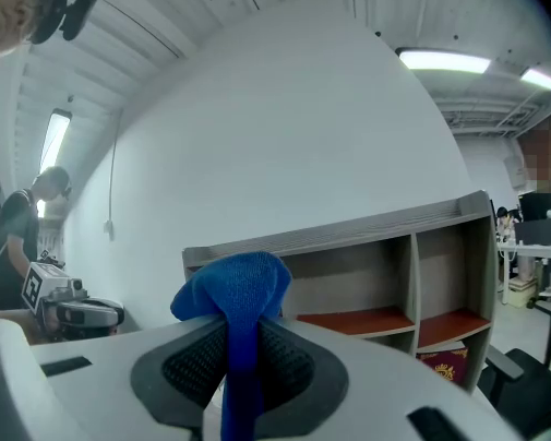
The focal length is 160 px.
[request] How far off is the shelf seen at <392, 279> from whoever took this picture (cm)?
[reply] ~43 cm
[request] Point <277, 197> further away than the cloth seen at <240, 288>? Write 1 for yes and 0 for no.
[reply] 1
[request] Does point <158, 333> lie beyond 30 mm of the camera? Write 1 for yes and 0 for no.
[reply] 1
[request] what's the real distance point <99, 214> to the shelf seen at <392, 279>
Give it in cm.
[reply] ~211 cm
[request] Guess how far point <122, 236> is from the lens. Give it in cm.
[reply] ~86 cm
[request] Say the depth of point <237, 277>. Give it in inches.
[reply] ~4 in
